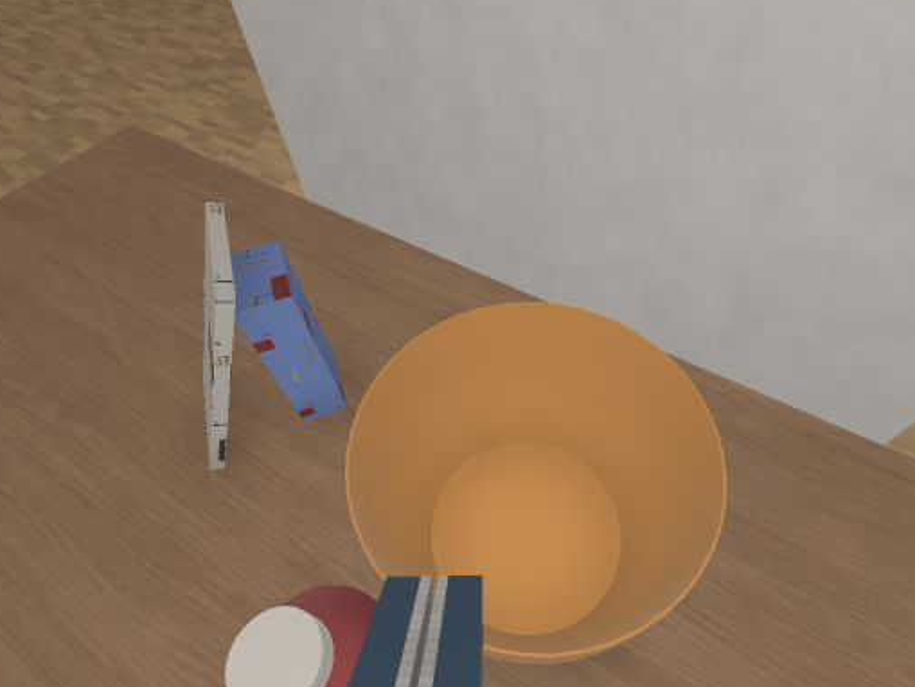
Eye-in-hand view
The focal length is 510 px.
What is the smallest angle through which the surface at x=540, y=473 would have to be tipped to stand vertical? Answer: 90 degrees.
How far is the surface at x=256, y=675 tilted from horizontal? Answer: 0 degrees.
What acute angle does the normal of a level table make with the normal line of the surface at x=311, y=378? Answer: 90 degrees.
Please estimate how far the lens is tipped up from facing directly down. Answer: 37 degrees.
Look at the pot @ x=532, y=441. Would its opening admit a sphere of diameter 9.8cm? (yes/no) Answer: Yes.
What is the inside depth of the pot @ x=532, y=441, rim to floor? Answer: 12.4cm.
